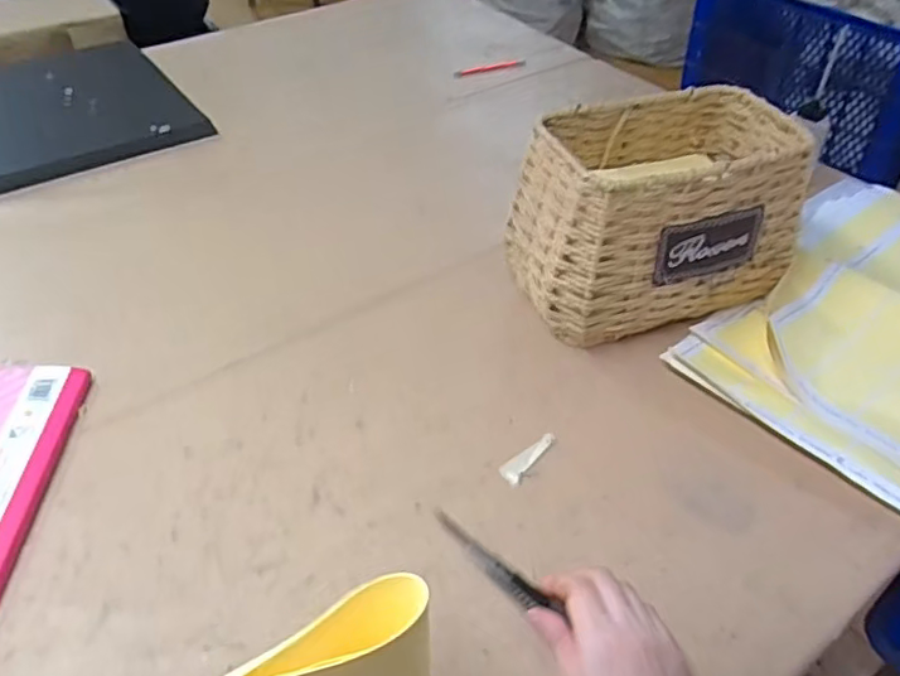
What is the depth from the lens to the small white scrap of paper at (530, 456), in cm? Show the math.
Edge pixels: (549, 433), (505, 480)
True size across the view ≈ 5.2 cm
Size in the image = √((549 − 505)² + (480 − 433)²) = 64 px
Focal length ≈ 720 px
Depth = focal length × true size / size in the image = 720 × 5.2 / 64 = 58.5 cm
